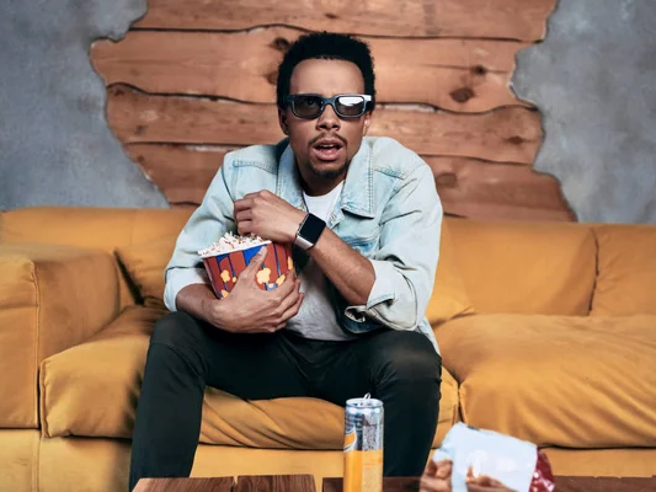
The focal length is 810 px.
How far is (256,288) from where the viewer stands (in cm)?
159

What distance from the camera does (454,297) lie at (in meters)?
2.42

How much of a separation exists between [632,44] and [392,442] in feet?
6.71

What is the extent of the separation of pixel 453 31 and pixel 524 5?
0.90ft

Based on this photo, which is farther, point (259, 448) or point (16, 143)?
point (16, 143)

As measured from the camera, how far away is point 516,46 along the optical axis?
2.86m

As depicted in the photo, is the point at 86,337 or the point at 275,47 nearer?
the point at 86,337

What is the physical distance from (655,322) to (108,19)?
204 centimetres

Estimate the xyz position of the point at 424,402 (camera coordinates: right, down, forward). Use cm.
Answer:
(18, 30, 152)

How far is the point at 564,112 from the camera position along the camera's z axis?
9.49 ft

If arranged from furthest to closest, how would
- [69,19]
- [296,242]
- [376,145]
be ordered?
[69,19], [376,145], [296,242]

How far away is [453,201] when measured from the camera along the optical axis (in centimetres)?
290

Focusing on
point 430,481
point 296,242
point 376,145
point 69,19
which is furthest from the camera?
point 69,19

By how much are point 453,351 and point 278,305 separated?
617mm

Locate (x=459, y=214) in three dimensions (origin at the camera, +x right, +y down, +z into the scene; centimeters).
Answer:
(48, -11, 291)

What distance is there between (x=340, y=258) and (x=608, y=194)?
163 cm

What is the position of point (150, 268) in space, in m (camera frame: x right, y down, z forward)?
(-0.52, 0.07, 2.37)

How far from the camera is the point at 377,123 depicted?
9.39 feet

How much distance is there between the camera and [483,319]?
92.5 inches

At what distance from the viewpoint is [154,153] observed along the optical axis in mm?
2846

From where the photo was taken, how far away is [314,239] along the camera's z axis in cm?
166

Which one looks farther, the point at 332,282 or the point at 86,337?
the point at 86,337

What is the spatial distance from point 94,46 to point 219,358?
156cm
